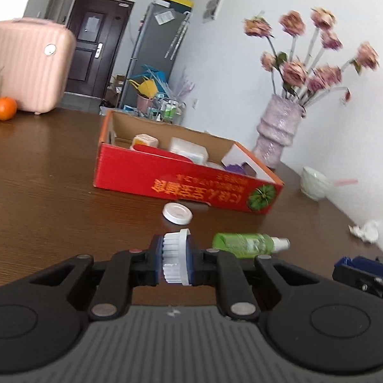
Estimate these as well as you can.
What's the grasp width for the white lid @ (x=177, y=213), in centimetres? The white lid @ (x=177, y=213): about 4.3 centimetres.
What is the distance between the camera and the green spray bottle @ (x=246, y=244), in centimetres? 28.8 centimetres, roughly.
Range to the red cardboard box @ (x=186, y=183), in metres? Maybe 0.368 metres.
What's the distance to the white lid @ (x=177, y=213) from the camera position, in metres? The depth is 0.337 metres.
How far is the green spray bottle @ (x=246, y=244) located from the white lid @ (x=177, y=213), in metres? Roughly 0.107 metres.
